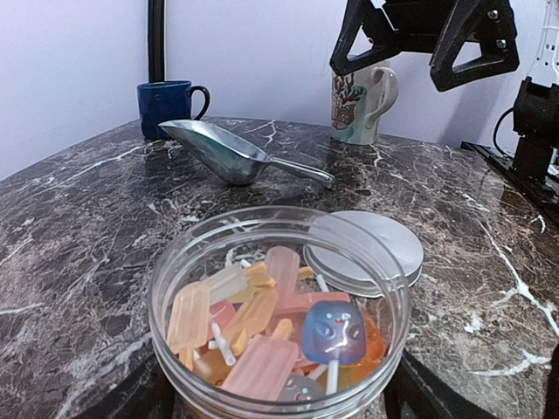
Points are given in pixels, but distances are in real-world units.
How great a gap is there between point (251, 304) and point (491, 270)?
7.61 inches

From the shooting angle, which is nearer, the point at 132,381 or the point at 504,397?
the point at 132,381

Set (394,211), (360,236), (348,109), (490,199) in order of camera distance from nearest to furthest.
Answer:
(360,236), (394,211), (490,199), (348,109)

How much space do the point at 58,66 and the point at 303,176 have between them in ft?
1.499

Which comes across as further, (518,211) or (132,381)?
(518,211)

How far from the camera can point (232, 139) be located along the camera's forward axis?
0.941ft

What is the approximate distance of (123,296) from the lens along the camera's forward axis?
0.156m

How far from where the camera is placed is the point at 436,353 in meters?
0.127

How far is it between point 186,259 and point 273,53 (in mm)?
534

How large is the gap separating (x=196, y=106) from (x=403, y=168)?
51.4cm

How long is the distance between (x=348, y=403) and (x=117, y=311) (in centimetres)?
13.1

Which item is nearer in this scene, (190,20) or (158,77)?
(190,20)

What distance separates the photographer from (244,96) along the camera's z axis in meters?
0.638

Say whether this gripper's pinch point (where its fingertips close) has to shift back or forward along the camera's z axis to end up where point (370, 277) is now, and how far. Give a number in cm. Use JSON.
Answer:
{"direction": "forward", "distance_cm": 7.5}

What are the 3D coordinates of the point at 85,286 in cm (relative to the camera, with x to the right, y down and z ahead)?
(-11.7, 4.8, 15.8)

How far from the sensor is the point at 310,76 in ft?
1.894

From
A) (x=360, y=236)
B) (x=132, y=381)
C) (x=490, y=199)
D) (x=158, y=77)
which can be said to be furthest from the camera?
(x=158, y=77)

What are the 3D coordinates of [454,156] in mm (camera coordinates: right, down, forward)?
(308, -91, 439)

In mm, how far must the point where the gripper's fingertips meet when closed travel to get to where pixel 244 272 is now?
39

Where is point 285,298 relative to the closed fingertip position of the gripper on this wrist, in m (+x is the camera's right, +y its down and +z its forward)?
(0.002, -0.023, 0.008)

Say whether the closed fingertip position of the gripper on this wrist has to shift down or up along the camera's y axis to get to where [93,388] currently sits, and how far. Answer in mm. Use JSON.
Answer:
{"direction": "down", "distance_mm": 26}

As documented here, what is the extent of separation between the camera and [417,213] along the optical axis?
0.849 ft

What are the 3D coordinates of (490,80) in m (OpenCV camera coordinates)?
(0.459, -0.274, 0.475)

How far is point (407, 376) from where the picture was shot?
0.071m

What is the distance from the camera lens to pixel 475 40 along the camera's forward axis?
14.4cm

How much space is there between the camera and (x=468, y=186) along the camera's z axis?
1.078 ft

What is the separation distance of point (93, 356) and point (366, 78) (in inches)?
17.17
